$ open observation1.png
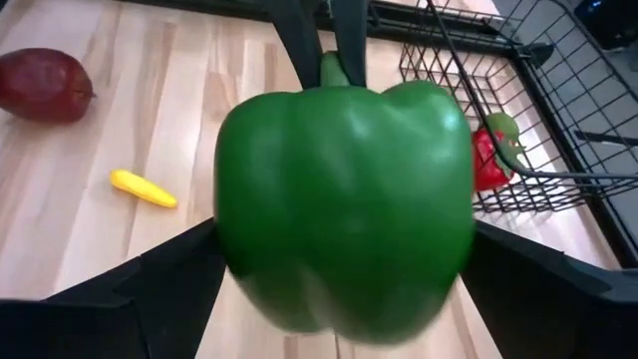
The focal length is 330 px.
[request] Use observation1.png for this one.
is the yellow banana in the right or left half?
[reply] left
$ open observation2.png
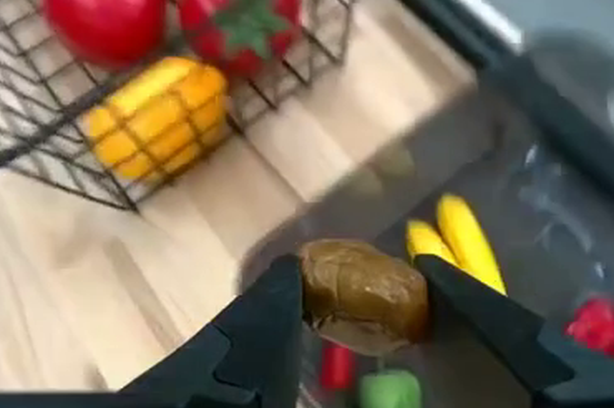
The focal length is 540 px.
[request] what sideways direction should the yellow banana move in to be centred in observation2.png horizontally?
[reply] left
